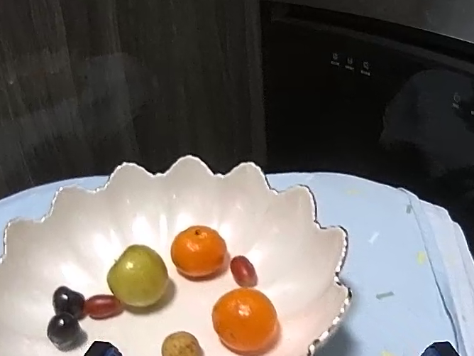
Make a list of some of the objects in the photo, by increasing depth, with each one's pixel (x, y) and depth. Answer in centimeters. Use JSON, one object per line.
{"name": "blueberry", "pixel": [64, 330], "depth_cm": 29.3}
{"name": "blueberry", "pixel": [67, 300], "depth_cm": 31.8}

